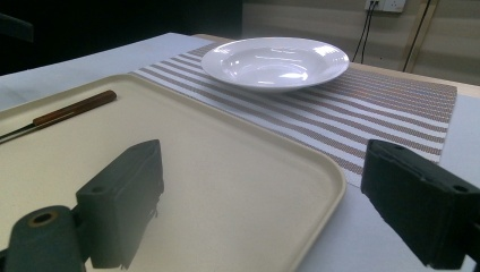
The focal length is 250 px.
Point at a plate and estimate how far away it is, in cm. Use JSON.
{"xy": [264, 65], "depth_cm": 40.7}
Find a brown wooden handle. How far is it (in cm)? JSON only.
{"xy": [106, 96], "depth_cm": 33.2}
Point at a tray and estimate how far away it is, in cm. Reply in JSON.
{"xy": [250, 198], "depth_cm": 19.1}
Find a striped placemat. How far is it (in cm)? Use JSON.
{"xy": [369, 104], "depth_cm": 30.5}
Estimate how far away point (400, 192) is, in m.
0.071
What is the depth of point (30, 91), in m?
0.386
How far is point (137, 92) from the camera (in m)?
0.357
